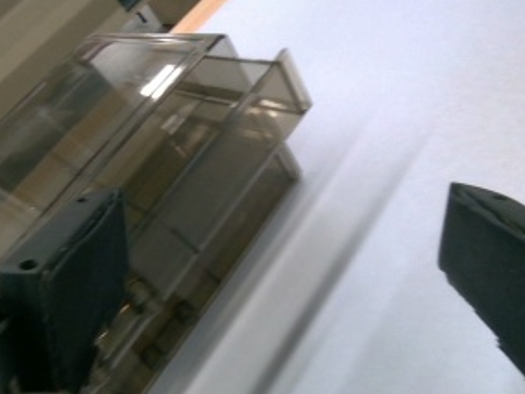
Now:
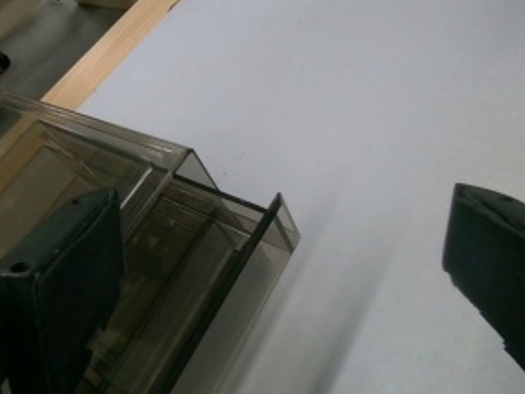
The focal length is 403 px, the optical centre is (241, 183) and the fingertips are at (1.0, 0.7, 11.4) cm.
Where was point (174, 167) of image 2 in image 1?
[205, 50]
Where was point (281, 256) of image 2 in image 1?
[288, 120]
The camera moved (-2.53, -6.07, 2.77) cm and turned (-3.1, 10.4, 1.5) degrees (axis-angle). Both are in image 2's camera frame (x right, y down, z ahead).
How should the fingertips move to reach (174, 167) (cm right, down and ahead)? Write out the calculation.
Match in image 1: (205, 50)
Lens distortion: small
With the camera's turn undone = (205, 50) rotated by (3.1, -10.4, -1.5) degrees = (124, 22)
Shift in y = 22 − 167 = -145 px
Pixels from centre = 22 − 183 = -161 px
Depth = (focal length × move down − pixels from centre × move ahead) / shift = (403 × (-6.07) − (-161) × 2.77) / (-145) = (-2446.21 − (-445.97)) / (-145) = -2000.24 / (-145) = 13.8 cm
Right of the camera = (x − centre x) × depth / focal length = (174 − 241) × 13.8 / 403 = -2.3 cm
Down from the camera = (y − centre y) × depth / focal length = (167 − 183) × 13.8 / 403 = -0.5 cm
Offset = (right, down, depth) − fingertips = (-2.3, -0.5, 13.8) − (1.0, 0.7, 11.4) = (-3.3, -1.2, 2.4) cm
Would closing now pinch that exact spot? no
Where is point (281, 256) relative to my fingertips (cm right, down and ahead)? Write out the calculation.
Match in image 1: (288, 120)
Lens distortion: small
With the camera's turn undone = (288, 120) rotated by (3.1, -10.4, -1.5) degrees = (213, 97)
Shift in y = 97 − 256 = -159 px
Pixels from centre = 97 − 183 = -86 px
Depth = (focal length × move down − pixels from centre × move ahead) / shift = (403 × (-6.07) − (-86) × 2.77) / (-159) = (-2446.21 − (-238.22)) / (-159) = -2207.99 / (-159) = 13.9 cm
Right of the camera = (x − centre x) × depth / focal length = (281 − 241) × 13.9 / 403 = 1.4 cm
Down from the camera = (y − centre y) × depth / focal length = (256 − 183) × 13.9 / 403 = 2.5 cm
Offset = (right, down, depth) − fingertips = (1.4, 2.5, 13.9) − (1.0, 0.7, 11.4) = (0.4, 1.8, 2.5) cm
Would closing now pinch that exact spot? no
